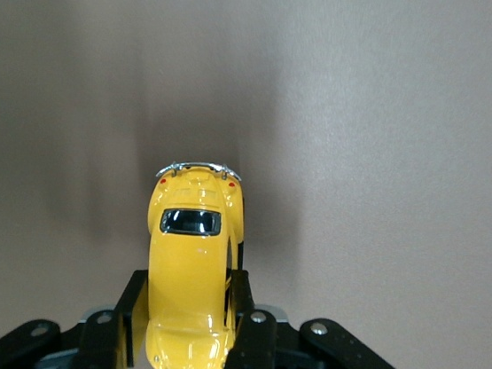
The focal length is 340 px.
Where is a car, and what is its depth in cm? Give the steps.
Pixel: (195, 214)
Edge pixels: (149, 265), (240, 266)
Size in the image = sqrt((240 - 149)**2 + (266 - 265)**2) = 91 px
True size ~ 4.2 cm
Depth = focal length * true size / size in the image = 340 * 4.2 / 91 = 15.7 cm
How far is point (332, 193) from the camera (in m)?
0.18
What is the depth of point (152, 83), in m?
0.18
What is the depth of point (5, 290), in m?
0.21
